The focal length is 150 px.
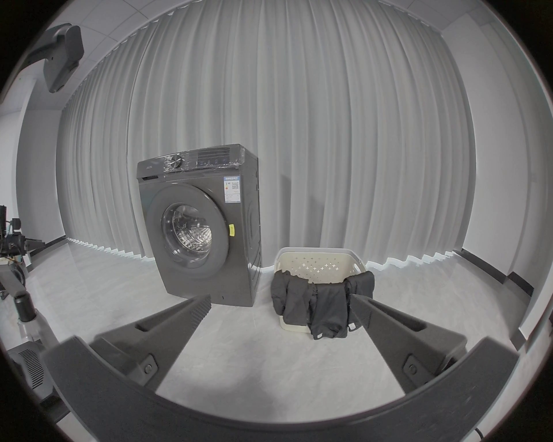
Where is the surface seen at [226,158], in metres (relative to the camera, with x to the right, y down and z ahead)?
(-0.202, -0.252, 0.560)

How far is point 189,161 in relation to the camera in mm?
569

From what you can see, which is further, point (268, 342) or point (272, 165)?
point (272, 165)

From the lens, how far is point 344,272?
73.7 centimetres

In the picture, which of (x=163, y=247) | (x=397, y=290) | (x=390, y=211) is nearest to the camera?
(x=163, y=247)

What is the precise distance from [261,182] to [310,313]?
2.647 ft

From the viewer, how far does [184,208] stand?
726mm

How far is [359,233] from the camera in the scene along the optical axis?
107.6 centimetres

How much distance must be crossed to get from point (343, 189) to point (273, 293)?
833mm

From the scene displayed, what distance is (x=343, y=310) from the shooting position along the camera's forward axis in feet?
1.581

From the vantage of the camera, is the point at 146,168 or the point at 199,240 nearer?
the point at 146,168

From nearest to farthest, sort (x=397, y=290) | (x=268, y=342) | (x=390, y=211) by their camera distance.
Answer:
(x=268, y=342) < (x=397, y=290) < (x=390, y=211)

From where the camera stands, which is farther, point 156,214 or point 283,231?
point 283,231

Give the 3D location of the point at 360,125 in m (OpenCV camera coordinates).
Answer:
(0.575, -0.654, 0.837)

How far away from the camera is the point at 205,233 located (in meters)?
0.786

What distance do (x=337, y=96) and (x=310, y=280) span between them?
1204 millimetres

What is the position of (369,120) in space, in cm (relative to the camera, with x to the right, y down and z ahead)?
(64.7, -70.2, 82.7)

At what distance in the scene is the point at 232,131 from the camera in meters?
0.921

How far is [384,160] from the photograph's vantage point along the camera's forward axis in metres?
0.887

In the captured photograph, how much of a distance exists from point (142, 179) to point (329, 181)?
43.46 inches

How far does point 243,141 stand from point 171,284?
1.064m

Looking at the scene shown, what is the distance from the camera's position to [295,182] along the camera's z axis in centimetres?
96.8

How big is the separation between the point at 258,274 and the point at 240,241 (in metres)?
0.418
